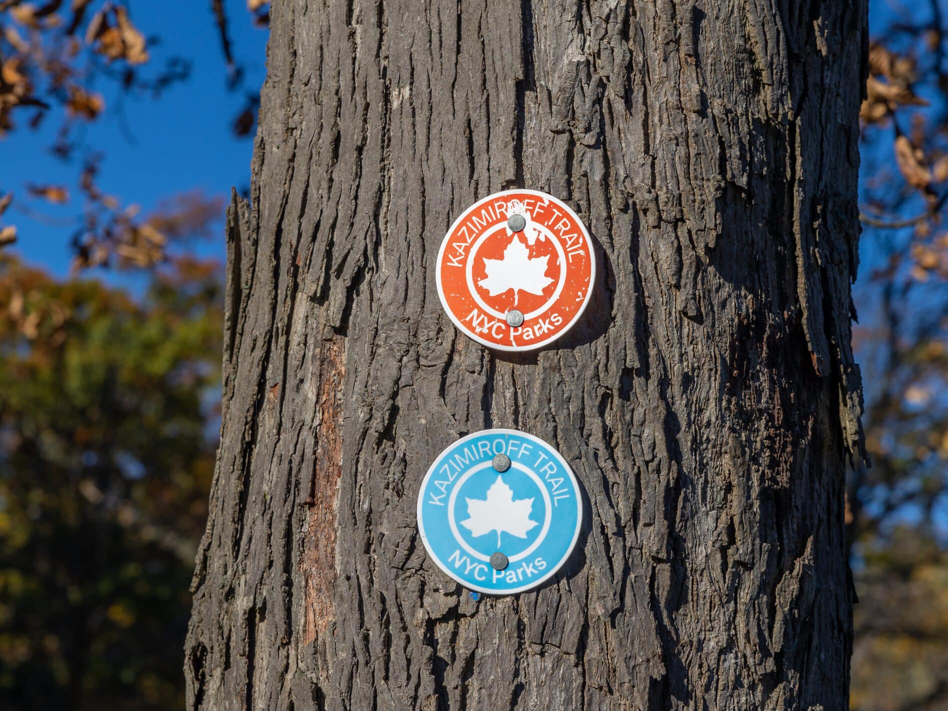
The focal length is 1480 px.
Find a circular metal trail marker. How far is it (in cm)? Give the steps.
Pixel: (500, 511)
Opposite edges: (429, 470), (571, 553)
Span in pixels = sqrt((571 - 429)**2 + (553 - 470)**2) = 164 px
Actual span ~ 8.8 cm
Distance from the camera = focal length * actual span / span in pixels = 1480 * 8.8 / 164 = 79.4 cm
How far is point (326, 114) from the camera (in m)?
0.866
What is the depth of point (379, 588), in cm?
79.8
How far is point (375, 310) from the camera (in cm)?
82.4
